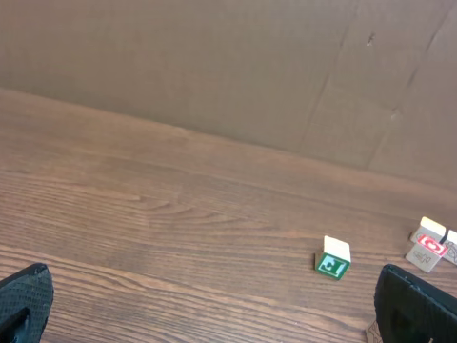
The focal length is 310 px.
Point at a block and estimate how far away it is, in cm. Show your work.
Location: (332, 260)
Edges: (324, 275), (341, 241)
Size in pixels = √((341 - 324)² + (275 - 241)²) = 38 px
Physical size ≈ 4.3 cm
Depth = focal length × physical size / size in pixels = 310 × 4.3 / 38 = 35.1 cm
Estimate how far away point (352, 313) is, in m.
0.31
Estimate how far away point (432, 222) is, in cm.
43.3
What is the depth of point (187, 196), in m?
0.42
